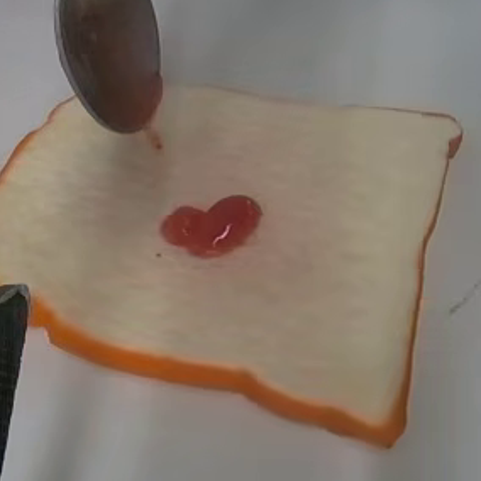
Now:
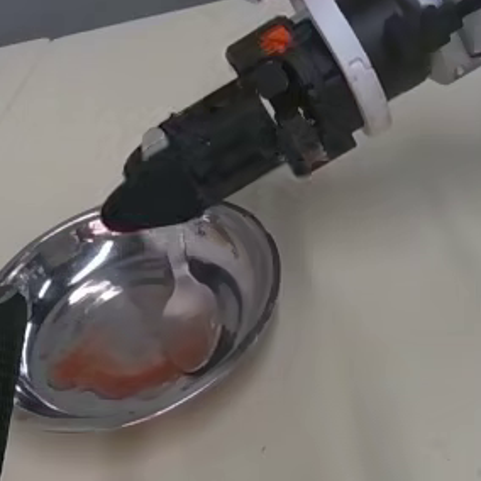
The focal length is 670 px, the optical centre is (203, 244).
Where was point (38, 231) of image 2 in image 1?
out of view
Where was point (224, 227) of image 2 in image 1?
out of view
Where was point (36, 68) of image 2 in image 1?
out of view
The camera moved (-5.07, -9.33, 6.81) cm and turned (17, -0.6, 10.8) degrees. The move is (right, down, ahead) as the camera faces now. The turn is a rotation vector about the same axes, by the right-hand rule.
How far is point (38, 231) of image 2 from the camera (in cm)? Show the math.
Match in image 1: out of view, so can't triangulate
Depth by eye: about 38.5 cm
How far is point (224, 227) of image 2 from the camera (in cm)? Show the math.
Match in image 1: out of view, so can't triangulate
Depth by eye: about 31.1 cm
